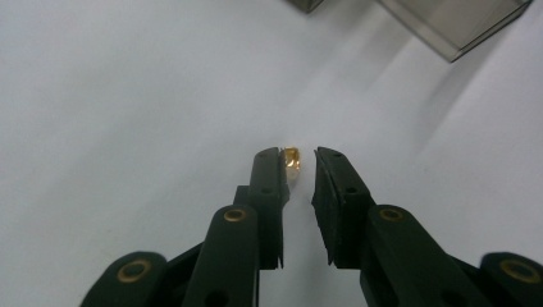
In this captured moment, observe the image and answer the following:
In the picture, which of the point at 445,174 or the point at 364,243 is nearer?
the point at 364,243

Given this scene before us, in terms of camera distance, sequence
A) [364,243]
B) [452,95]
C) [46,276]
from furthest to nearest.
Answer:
[452,95] > [46,276] > [364,243]

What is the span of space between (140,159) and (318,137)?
0.09 m

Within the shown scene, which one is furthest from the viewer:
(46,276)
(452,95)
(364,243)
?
(452,95)

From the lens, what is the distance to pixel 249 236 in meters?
0.06

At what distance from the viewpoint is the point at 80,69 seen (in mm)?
146

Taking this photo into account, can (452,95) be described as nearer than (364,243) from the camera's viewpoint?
No

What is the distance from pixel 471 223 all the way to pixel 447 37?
0.10 metres

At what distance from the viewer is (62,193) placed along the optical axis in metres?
0.13

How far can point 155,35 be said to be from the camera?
151 mm

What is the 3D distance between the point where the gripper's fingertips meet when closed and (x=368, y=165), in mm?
48

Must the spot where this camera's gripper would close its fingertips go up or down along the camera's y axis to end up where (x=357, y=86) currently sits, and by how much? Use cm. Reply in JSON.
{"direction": "up", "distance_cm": 4.4}

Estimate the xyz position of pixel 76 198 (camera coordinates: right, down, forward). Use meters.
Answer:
(-0.095, 0.022, 0.134)

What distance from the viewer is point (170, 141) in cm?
14.0

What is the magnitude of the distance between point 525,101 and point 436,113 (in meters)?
0.05

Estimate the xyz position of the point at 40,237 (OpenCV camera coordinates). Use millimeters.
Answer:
(-109, 39, 130)

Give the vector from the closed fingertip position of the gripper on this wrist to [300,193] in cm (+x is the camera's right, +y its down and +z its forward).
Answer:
(0.4, 1.2, 2.3)

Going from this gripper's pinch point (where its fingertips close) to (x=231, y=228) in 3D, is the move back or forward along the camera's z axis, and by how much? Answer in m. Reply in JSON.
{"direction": "back", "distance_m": 0.048}

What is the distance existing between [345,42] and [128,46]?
11.8 cm

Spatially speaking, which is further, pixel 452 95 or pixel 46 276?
pixel 452 95

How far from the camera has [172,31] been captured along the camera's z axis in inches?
5.99

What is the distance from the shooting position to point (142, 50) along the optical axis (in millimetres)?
149

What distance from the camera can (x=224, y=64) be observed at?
149 millimetres

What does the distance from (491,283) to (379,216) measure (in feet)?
0.08

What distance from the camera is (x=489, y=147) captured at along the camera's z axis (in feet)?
0.47

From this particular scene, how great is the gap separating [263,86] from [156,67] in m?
0.06

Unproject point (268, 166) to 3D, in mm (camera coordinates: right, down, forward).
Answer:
(-1, 4, 89)
